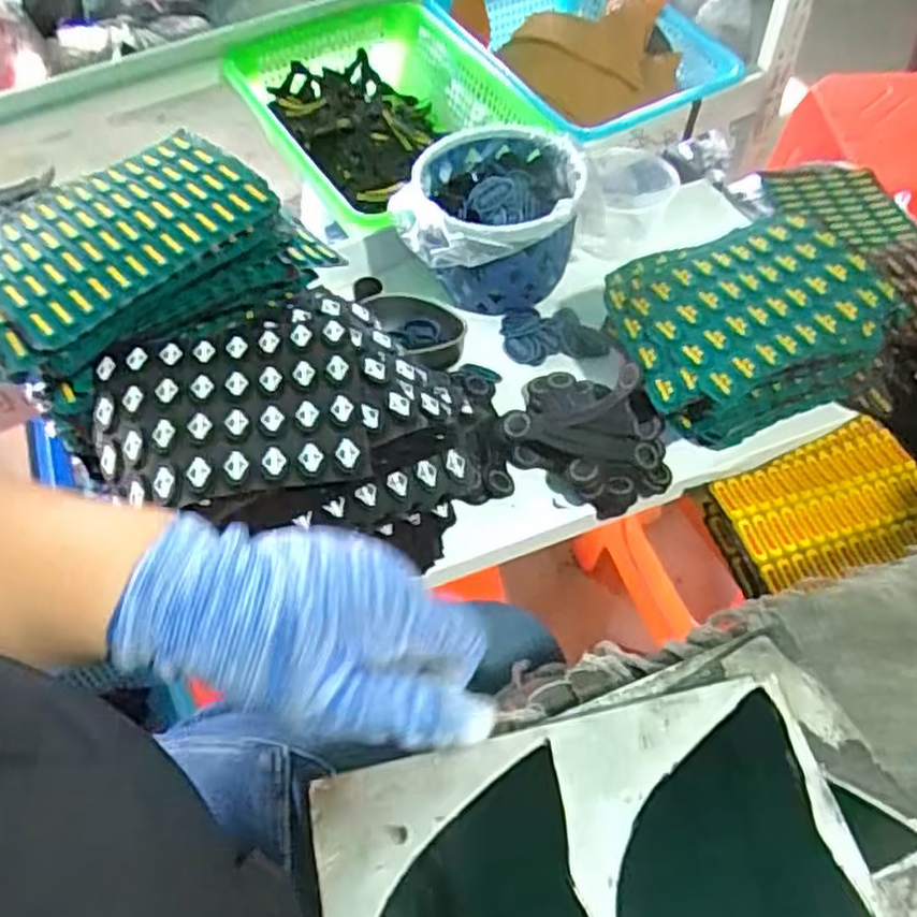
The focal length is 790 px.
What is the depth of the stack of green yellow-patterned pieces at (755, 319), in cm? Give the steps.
Endpoints: (632, 361), (896, 290)
Physical size: about 25.0 cm
Size in the image = sqrt((896 - 632)^2 + (361 - 290)^2) = 273 px
Distance = focal length * physical size / size in the image = 790 * 25.0 / 273 = 72.3 cm
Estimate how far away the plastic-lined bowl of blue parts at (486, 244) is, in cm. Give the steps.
Endpoints: (387, 207), (579, 207)
Physical size: about 19.2 cm
Size in the image = 579 - 387 = 192 px
Distance = focal length * physical size / size in the image = 790 * 19.2 / 192 = 79.0 cm
